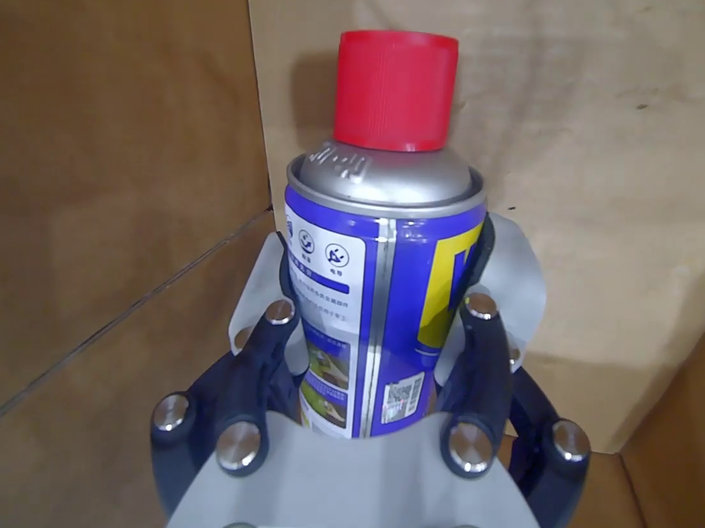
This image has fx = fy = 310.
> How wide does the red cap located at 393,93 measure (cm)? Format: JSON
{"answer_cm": 3}
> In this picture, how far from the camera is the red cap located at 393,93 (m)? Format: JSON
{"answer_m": 0.08}
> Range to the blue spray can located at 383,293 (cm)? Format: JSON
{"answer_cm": 9}
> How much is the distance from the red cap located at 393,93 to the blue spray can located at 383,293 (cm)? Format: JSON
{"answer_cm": 5}
